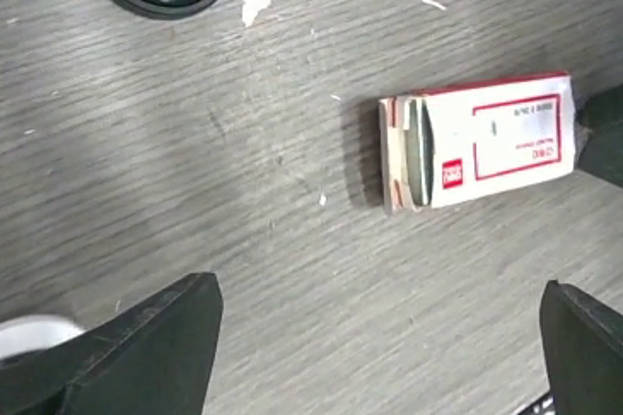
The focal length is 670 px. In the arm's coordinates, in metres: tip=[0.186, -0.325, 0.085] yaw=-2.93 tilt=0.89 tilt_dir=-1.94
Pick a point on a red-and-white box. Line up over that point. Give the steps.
Red-and-white box: pixel (468, 142)
Going straight down, the gripper lands at: (251, 234)
Error right in the image ~ 0.075 m
Error up in the image ~ 0.027 m
Image right, in the arm's axes = (cos(yaw), sin(yaw)) = (cos(-2.93), sin(-2.93)) = (-0.978, -0.210)
Image up, in the arm's axes = (-sin(yaw), cos(yaw)) = (0.210, -0.978)
Move = error right * image right + error up * image up = 0.075 * (-0.978, -0.210) + 0.027 * (0.210, -0.978) = (-0.068, -0.042) m
Target = tip + move = (0.186, -0.325) + (-0.068, -0.042) = (0.118, -0.367) m
Length of the move = sqrt((-0.068)**2 + (-0.042)**2) = 0.080 m
Already lined up (within 0.02 m)? 0.080 >= 0.02, so no
